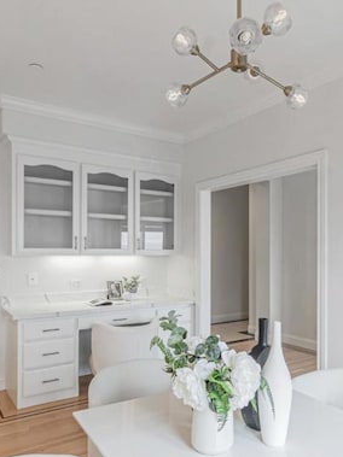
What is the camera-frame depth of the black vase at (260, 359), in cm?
137.6
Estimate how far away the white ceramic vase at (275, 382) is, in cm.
125.2
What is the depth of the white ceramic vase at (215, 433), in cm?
120.6
